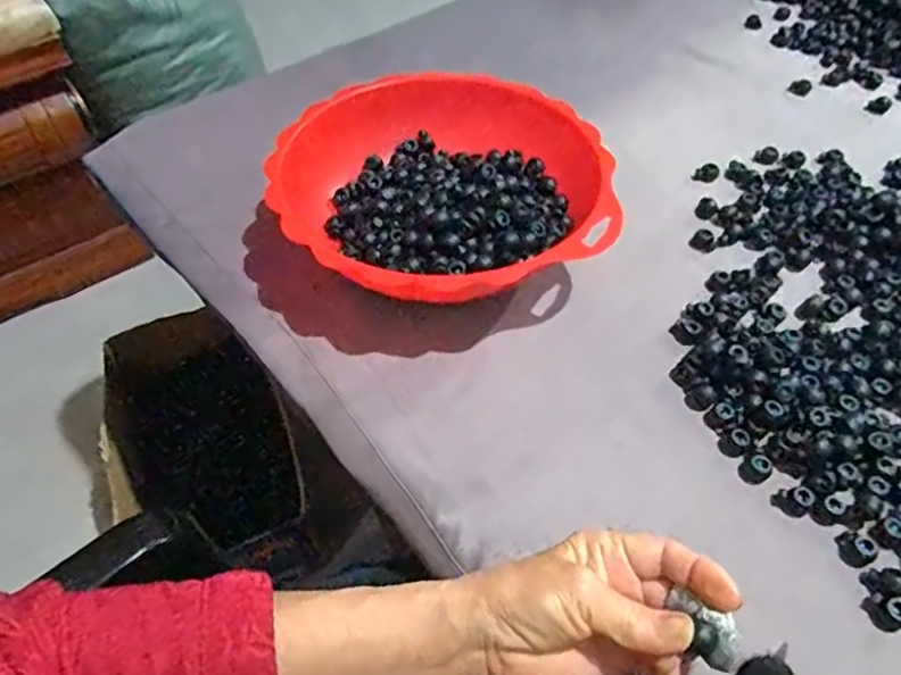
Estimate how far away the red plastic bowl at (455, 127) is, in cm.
50.7
